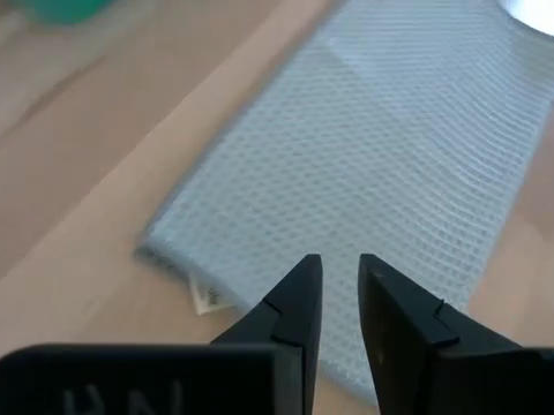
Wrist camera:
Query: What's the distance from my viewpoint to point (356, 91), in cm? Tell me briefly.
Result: In this image, the depth of point (356, 91) is roughly 26.3 cm.
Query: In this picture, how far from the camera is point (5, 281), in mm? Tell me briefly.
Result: Looking through the camera, point (5, 281) is about 181 mm away.
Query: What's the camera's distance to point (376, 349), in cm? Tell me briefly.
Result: In camera coordinates, point (376, 349) has a depth of 8.3 cm.
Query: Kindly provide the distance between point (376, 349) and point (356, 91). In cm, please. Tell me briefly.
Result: The segment joining point (376, 349) and point (356, 91) has a length of 21.6 cm.
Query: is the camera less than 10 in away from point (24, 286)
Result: yes
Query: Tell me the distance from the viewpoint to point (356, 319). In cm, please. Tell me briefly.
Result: The range from the camera to point (356, 319) is 22.6 cm.
